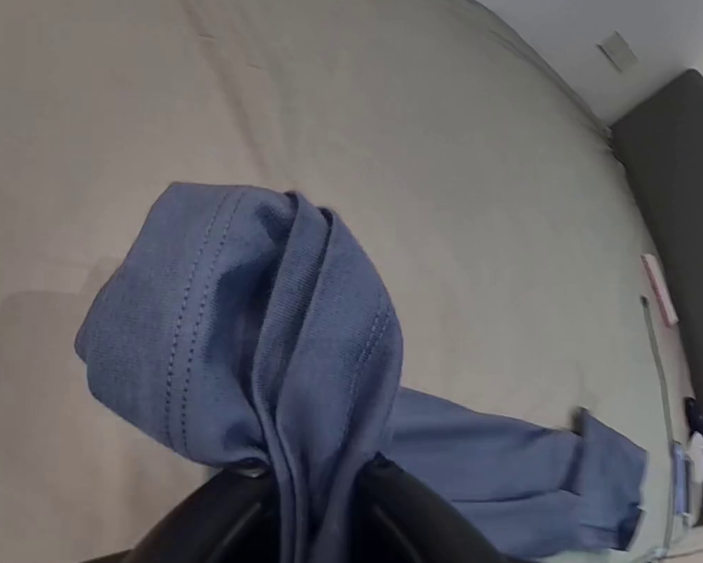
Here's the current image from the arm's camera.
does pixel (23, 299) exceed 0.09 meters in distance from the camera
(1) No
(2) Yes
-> 2
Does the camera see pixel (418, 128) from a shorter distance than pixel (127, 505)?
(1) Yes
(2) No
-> 2
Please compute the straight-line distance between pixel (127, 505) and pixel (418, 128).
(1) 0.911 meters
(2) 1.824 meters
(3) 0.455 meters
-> 3
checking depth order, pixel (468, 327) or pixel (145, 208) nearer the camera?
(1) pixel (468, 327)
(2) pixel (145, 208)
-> 2
